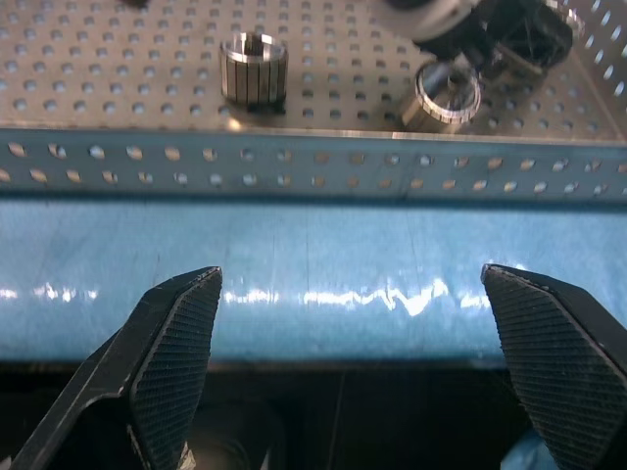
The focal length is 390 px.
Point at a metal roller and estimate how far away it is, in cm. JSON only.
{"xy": [253, 59], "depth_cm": 17.9}
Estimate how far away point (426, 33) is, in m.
0.19
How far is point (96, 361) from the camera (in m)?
0.06
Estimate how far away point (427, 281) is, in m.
0.19
